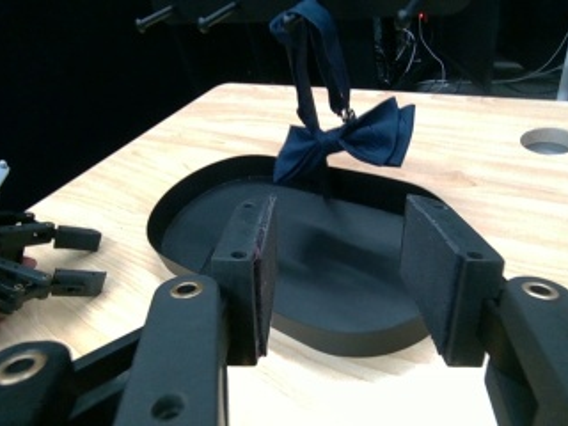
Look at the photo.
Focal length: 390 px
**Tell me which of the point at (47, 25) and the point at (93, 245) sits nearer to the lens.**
the point at (93, 245)

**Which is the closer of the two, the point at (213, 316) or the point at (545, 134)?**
the point at (213, 316)

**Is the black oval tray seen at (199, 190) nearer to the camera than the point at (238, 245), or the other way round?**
the point at (238, 245)

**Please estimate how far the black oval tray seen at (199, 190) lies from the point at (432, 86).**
roughly 172.7 cm

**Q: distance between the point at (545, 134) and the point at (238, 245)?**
roughly 41.9 cm

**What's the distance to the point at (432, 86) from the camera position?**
roughly 183.6 cm

